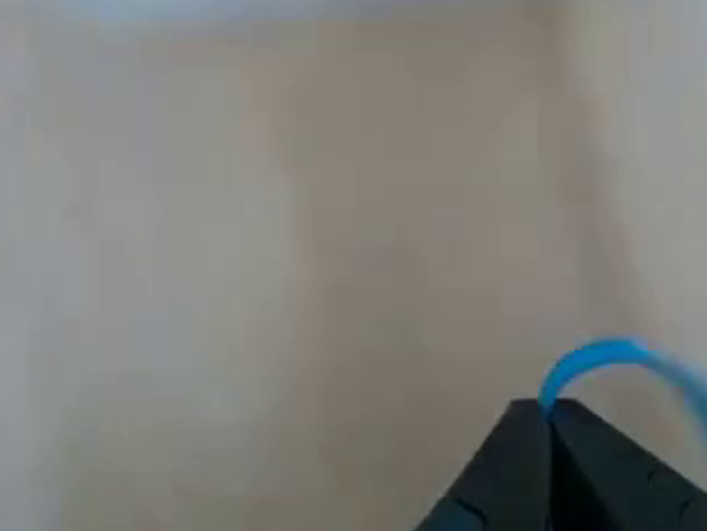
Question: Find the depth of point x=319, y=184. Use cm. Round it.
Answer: I'd estimate 13 centimetres.

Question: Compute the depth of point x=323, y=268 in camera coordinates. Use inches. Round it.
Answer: It's 5 inches away.

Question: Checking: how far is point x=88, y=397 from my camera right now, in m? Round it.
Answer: I'd say 0.13 metres.

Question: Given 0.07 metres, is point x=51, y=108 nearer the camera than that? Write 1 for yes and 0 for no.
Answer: 0

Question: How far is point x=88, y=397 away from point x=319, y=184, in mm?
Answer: Estimated: 53 millimetres.

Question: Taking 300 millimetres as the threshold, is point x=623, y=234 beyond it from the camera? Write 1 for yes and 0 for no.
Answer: 0

